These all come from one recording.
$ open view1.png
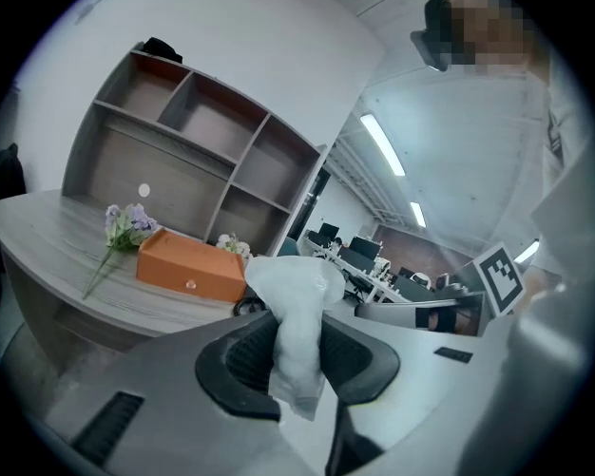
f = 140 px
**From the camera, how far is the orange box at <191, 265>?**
Around 25.6 cm

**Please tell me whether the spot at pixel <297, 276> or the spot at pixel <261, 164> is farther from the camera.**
The spot at pixel <261, 164>

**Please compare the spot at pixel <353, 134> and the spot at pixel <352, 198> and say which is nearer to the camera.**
The spot at pixel <353, 134>

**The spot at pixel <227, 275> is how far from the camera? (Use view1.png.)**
Around 30.1 cm

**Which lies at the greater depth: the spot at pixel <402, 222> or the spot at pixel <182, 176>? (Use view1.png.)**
The spot at pixel <402, 222>

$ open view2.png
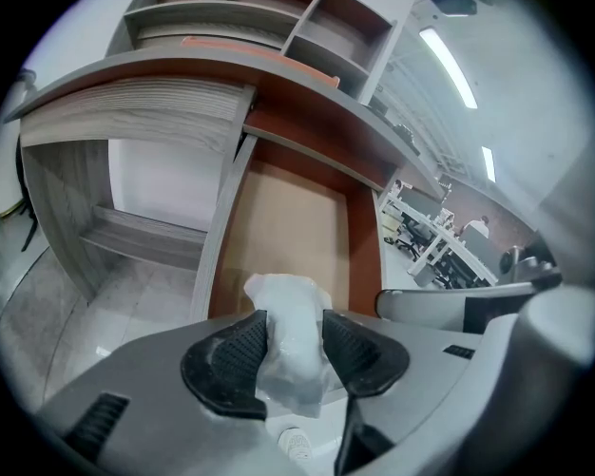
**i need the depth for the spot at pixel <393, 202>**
Around 219.9 cm

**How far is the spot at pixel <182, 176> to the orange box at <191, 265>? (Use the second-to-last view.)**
Around 39.5 cm

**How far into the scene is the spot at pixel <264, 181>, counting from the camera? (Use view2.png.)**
Around 18.7 cm

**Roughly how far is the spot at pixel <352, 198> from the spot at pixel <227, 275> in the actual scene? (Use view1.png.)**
Around 452.2 cm

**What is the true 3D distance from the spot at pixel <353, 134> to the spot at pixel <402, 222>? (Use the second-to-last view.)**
Around 353.9 cm

